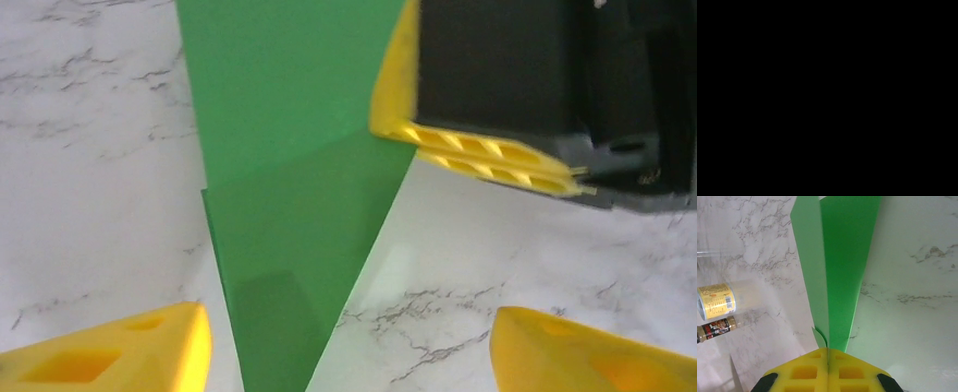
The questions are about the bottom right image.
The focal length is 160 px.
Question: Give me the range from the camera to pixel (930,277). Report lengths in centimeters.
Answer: 9.5 cm.

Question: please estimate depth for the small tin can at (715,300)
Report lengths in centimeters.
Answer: 34.0 cm.

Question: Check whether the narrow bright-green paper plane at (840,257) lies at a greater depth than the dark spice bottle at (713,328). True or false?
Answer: False.

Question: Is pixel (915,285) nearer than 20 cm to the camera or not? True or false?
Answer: True.

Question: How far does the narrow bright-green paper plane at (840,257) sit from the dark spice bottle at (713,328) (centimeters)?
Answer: 39.1 cm.

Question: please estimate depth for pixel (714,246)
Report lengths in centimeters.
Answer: 38.3 cm.

